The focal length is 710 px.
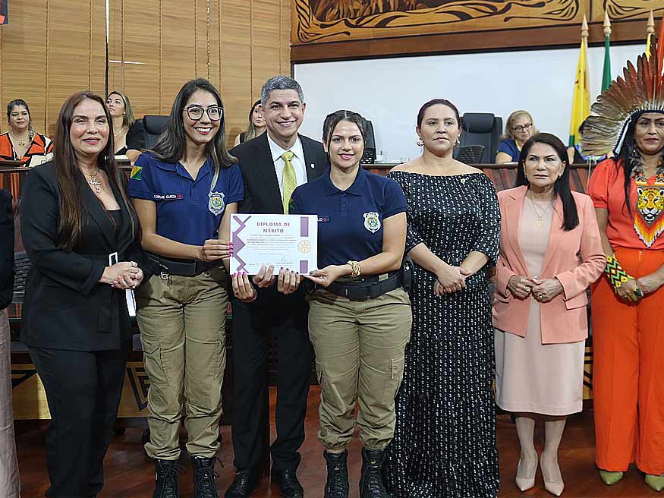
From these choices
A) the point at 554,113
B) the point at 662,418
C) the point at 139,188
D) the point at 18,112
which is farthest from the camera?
the point at 554,113

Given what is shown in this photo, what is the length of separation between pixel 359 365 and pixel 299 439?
47 cm

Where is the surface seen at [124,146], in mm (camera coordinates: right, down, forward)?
(-1628, -808, 5543)

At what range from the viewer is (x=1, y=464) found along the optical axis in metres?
2.54

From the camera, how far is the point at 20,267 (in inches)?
147

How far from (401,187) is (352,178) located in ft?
0.67

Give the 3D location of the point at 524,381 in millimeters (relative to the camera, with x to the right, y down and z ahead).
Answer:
(774, 532, 2891)

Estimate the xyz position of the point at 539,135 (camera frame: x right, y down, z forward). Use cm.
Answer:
(84, -46, 290)

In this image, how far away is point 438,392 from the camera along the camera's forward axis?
2743mm

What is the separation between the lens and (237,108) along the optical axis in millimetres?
8410

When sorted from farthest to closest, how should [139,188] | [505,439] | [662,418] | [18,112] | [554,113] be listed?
[554,113], [18,112], [505,439], [662,418], [139,188]

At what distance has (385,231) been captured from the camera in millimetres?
2536

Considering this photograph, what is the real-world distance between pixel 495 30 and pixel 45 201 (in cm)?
667

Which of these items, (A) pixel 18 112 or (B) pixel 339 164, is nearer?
(B) pixel 339 164

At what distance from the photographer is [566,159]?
2.88 meters

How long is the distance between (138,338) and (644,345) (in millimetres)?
2236

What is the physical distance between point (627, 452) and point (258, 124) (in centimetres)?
328

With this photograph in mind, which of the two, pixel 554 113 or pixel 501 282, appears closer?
pixel 501 282

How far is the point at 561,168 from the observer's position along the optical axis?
2.86 meters

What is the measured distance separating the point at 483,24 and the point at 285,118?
5.96 m

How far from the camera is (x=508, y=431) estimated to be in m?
3.79

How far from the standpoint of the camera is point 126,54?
25.7 ft

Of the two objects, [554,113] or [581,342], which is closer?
[581,342]
